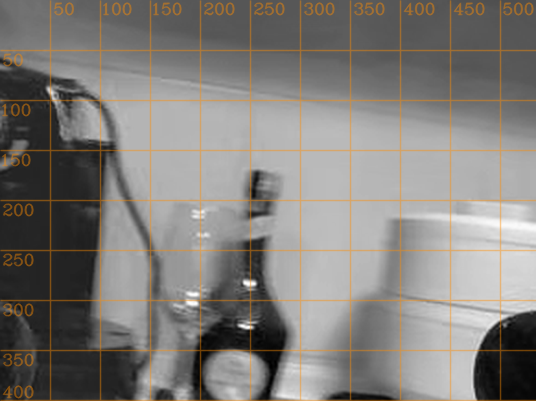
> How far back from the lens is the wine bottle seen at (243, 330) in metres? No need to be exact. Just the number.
0.70
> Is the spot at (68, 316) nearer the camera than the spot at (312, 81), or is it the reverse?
spot at (68, 316)
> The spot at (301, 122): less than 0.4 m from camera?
no
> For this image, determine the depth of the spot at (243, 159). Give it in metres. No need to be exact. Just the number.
0.84
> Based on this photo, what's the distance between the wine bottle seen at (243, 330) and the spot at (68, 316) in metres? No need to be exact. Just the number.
0.18
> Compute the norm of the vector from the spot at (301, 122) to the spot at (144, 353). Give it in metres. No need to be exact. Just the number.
0.32
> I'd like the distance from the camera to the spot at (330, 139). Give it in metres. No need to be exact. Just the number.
0.86
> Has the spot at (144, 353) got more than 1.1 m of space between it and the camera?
no
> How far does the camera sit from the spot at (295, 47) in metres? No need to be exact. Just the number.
0.86
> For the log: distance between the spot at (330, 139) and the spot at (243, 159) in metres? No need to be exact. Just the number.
0.10
